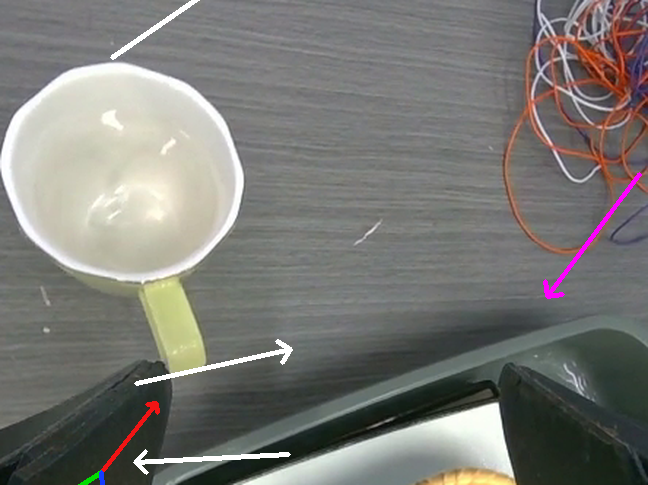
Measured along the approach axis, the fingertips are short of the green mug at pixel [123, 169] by 16.2 cm.
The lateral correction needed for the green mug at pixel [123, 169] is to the left.
